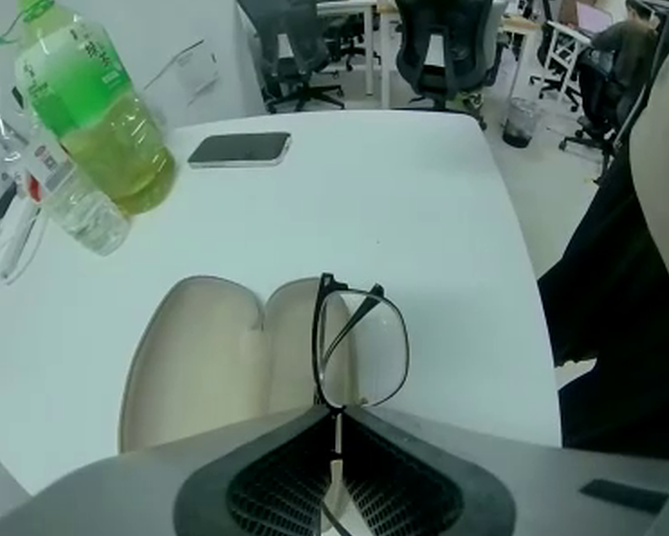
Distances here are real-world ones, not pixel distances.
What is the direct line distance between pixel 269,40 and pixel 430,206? Approximately 76.6 inches.
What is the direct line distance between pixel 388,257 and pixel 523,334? Approximately 5.3 inches.
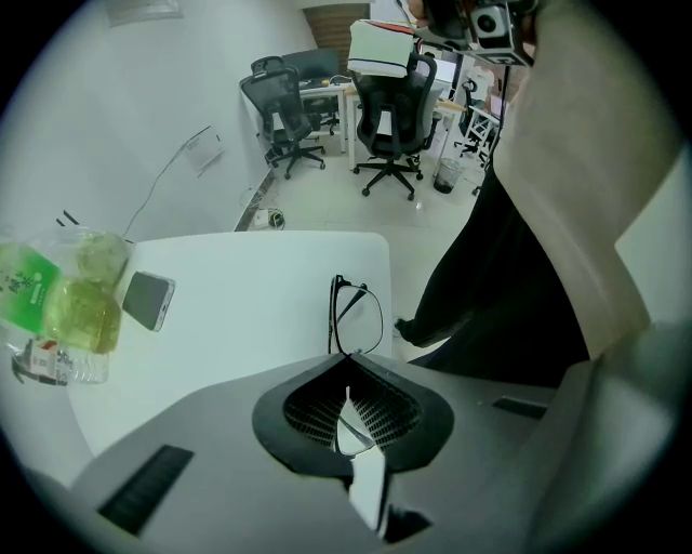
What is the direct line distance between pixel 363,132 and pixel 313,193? Approximately 26.9 inches.
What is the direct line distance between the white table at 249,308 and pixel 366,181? Approximately 64.2 inches.
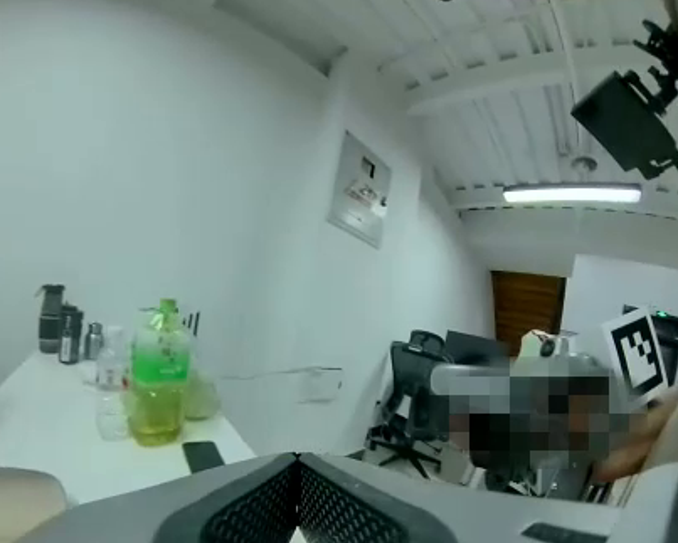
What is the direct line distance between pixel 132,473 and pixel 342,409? Approximately 57.9 inches.
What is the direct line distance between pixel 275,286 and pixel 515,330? Approximately 202.2 inches.
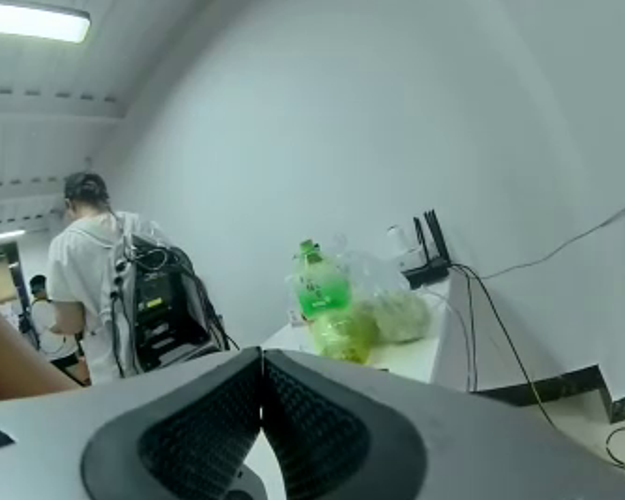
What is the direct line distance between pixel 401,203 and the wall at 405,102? Approximately 16.6 inches.
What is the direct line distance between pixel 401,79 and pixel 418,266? Approximately 29.7 inches.
